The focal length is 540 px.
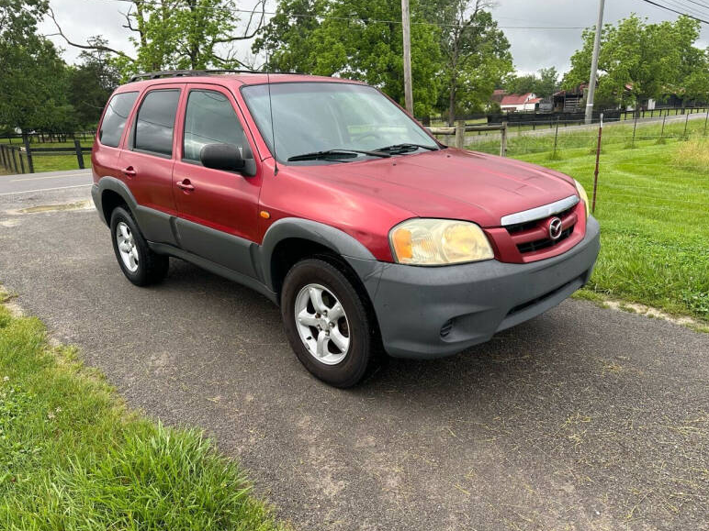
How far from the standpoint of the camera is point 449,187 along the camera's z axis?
3.07 meters

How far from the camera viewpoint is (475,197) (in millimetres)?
2951

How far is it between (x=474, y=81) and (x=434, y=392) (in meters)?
54.5

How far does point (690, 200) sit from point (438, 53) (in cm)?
2985

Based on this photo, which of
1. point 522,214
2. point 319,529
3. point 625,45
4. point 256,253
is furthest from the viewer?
point 625,45

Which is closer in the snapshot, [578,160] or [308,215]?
[308,215]

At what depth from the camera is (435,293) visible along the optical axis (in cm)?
267

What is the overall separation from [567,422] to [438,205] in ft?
4.40

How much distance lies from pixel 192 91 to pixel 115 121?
1.49m

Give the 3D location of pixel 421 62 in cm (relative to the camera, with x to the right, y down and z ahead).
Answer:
(405, -1235, 3300)

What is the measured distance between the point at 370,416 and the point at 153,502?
48.2 inches

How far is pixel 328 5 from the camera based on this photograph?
33.4 meters

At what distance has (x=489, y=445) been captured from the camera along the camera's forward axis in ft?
8.97

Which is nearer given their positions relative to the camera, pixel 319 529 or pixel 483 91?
pixel 319 529

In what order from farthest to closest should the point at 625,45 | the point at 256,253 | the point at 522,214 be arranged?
the point at 625,45, the point at 256,253, the point at 522,214

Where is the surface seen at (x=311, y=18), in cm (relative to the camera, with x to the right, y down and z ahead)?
(-351, -2029, 4450)

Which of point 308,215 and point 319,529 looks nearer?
point 319,529

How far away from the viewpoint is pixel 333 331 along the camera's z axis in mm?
3187

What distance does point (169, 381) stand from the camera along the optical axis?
136 inches

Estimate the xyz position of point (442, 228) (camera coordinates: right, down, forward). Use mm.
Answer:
(444, -186, 2744)

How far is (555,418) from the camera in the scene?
293 centimetres

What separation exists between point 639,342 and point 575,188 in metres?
1.19

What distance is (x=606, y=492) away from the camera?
2.38 m
